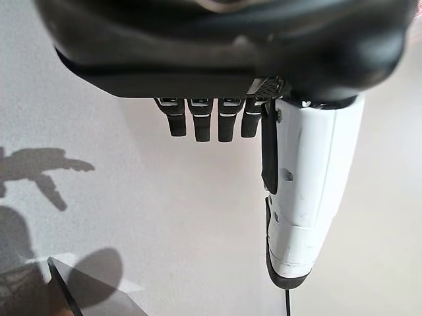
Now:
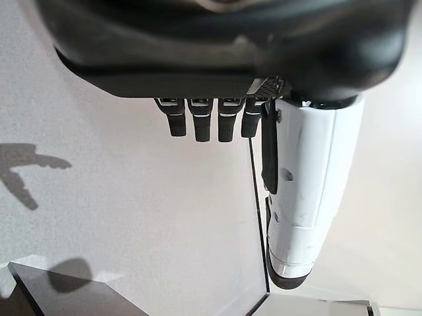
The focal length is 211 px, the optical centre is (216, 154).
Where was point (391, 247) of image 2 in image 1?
out of view
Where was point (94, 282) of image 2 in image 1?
[116, 290]
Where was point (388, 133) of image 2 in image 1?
out of view
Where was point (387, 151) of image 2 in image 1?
out of view
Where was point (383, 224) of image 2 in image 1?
out of view
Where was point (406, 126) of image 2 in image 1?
out of view
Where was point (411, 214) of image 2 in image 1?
out of view
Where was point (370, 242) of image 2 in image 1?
out of view
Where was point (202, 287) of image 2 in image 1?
out of view
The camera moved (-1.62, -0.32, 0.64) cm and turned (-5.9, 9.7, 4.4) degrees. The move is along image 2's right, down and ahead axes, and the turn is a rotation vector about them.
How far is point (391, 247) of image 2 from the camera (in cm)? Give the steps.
Match in image 1: out of view, so can't triangulate
Estimated depth ≈ 109.6 cm
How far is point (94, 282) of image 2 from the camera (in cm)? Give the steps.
Match in image 1: (116, 290)
Lens distortion: small
Corrected for the turn = (116, 290) rotated by (5.9, -9.7, -4.4) degrees = (87, 281)
Shift in x = 87 − 94 = -7 px, too small to triangulate
Estimated depth ≈ 64.0 cm
